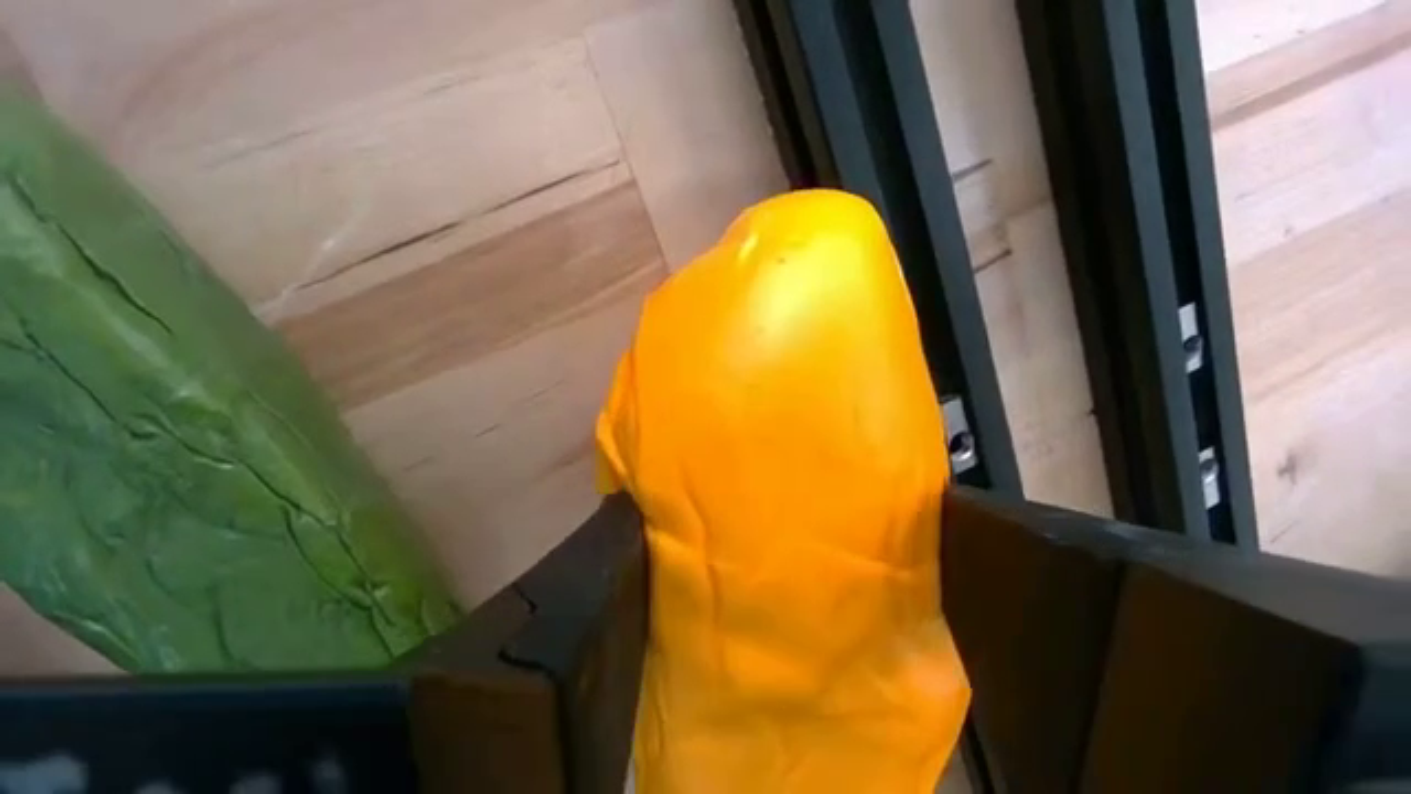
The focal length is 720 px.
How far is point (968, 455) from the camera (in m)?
0.136
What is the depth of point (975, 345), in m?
0.133
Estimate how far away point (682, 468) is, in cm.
9.3
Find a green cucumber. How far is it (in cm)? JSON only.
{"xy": [166, 442], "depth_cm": 8.3}
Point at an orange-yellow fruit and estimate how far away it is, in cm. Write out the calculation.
Pixel: (783, 477)
Edge pixels: (643, 513), (943, 483)
Size in the image = √((943 − 643)² + (513 − 483)²) = 301 px
Actual size ≈ 4.1 cm
Distance = focal length × actual size / size in the image = 720 × 4.1 / 301 = 9.8 cm
